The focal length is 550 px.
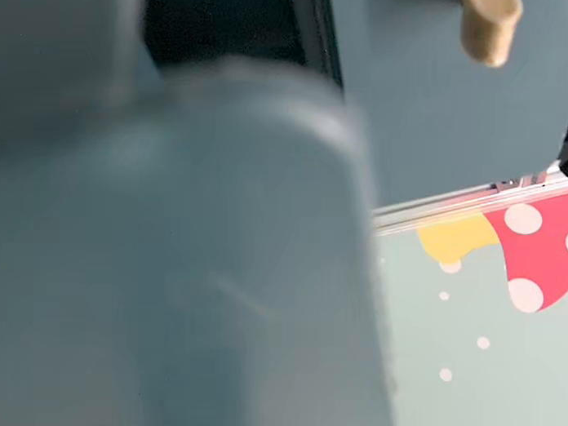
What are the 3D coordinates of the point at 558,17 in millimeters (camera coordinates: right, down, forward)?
(70, -48, 156)

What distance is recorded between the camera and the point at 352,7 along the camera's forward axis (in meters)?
0.136

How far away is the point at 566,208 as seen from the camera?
85.6 cm

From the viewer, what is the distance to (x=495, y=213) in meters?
0.874

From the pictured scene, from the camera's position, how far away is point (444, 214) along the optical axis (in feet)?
2.909

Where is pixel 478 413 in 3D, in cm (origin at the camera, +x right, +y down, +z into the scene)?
(23.4, 23.4, 74.1)

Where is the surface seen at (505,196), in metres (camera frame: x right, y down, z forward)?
(0.320, -0.025, 0.882)

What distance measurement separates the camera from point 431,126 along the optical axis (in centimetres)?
17.9

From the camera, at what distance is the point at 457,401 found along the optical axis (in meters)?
0.753

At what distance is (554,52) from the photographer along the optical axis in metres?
0.166

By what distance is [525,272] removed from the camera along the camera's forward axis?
2.696ft

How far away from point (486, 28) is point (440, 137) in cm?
5.6

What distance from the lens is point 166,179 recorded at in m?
0.041
